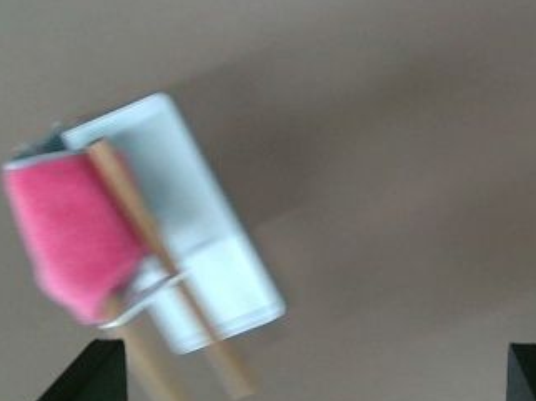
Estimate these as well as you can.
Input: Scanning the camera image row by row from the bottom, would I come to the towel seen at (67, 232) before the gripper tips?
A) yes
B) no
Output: B) no
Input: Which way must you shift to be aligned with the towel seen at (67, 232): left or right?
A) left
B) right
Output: A) left
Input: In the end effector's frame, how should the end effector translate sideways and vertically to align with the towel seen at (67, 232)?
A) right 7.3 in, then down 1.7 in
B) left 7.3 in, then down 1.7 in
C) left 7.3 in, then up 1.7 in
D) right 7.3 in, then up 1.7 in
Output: B) left 7.3 in, then down 1.7 in
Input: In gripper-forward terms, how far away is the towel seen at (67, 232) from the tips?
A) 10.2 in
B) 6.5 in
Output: A) 10.2 in
